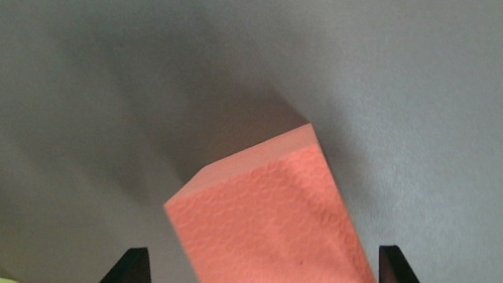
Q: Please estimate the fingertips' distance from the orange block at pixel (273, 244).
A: approximately 0.037 m
